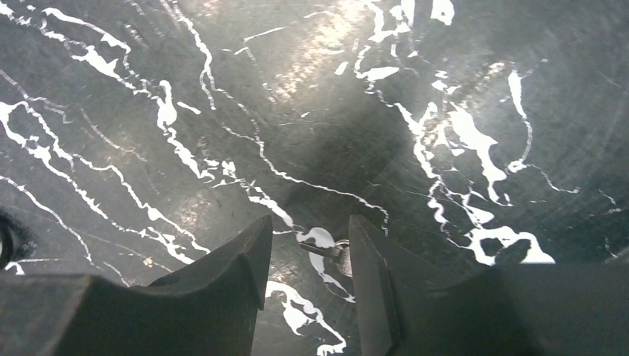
### Find the distance between the spot at pixel (222, 148) and the camera.
15.6 centimetres

### Next: the spot at pixel (334, 151) or the spot at pixel (98, 272), which is closer to the camera?
the spot at pixel (334, 151)

### Please tell me the depth of the spot at pixel (101, 272) as seen from the camera.
19.3 centimetres

### Work out how far the spot at pixel (98, 272) is from the spot at pixel (222, 148).
11.8 centimetres

### What's the camera depth reading for the spot at pixel (155, 124)?
15.8 centimetres

### Find the distance between the spot at pixel (432, 69) and the camera.
13.1 centimetres

